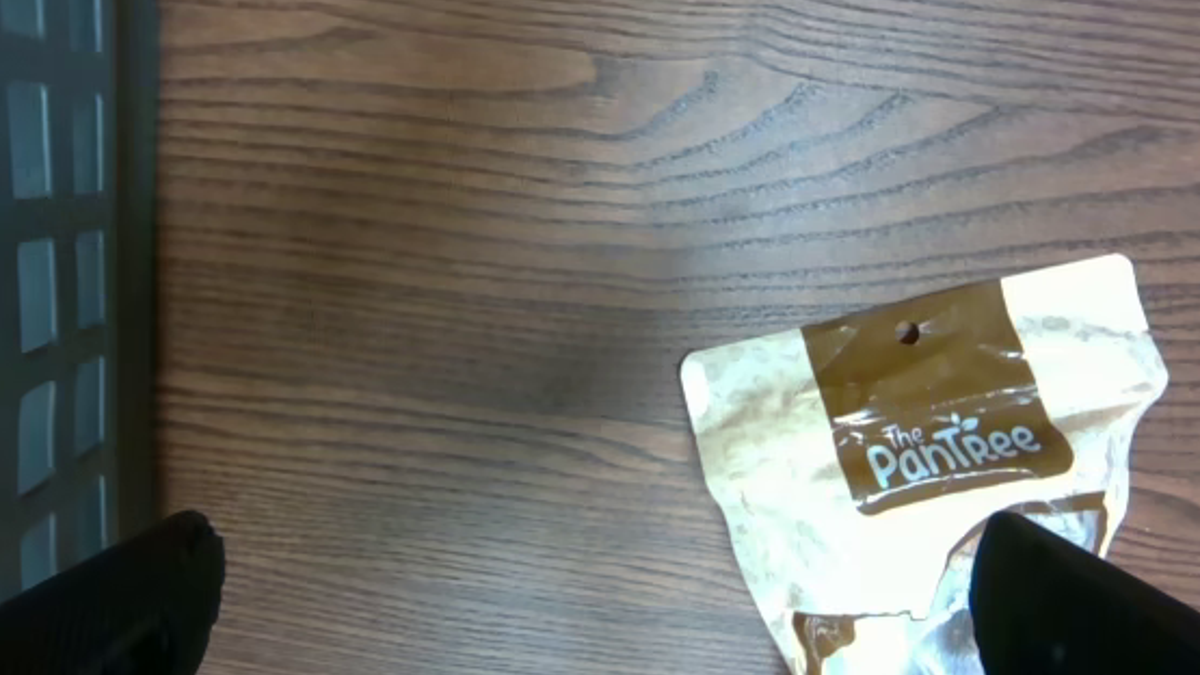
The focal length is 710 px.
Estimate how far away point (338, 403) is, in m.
0.250
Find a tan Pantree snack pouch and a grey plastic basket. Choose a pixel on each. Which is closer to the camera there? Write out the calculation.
Tan Pantree snack pouch: pixel (909, 418), depth ≈ 25.0 cm
Grey plastic basket: pixel (18, 208), depth ≈ 15.7 cm
Depths: 15.7 < 25.0
Closer to the camera: grey plastic basket
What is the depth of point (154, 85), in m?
0.228
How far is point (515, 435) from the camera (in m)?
0.252
